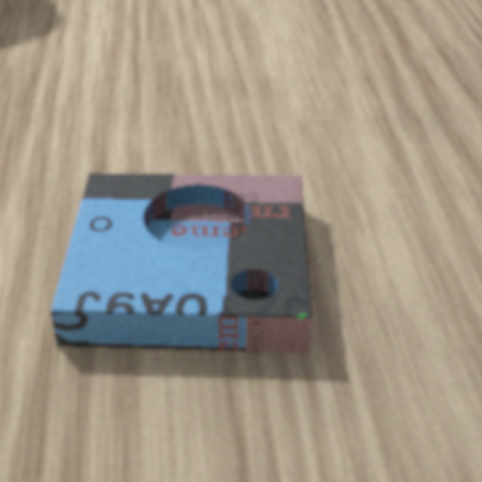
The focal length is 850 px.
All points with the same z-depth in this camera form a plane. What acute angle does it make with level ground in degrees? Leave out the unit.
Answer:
51
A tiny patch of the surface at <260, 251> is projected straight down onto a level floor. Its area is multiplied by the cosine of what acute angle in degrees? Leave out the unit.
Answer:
0
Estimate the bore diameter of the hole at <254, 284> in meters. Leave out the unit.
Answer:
0.013
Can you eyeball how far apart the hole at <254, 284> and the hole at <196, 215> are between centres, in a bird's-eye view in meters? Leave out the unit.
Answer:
0.035
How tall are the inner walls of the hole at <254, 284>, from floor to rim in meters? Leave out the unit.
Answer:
0.008
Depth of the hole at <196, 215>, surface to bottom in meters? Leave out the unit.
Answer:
0.008
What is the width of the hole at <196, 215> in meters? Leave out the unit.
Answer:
0.033
